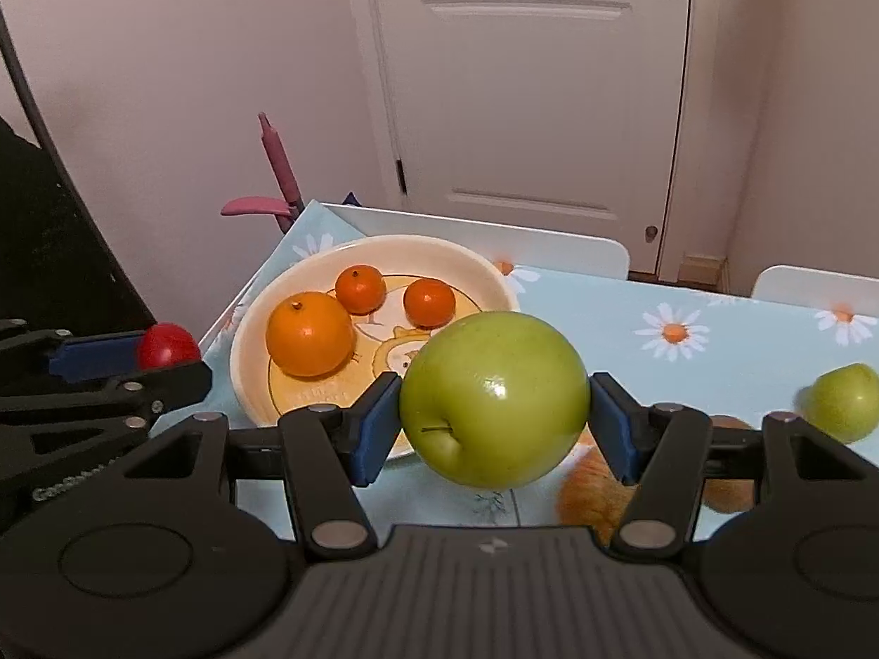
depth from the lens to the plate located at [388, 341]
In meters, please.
0.368 m
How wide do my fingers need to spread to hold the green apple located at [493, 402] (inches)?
1.8 in
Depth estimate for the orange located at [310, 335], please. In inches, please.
12.6 in
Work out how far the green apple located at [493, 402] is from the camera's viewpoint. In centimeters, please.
11.5 cm
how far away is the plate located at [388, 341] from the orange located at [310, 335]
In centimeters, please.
6.5 cm
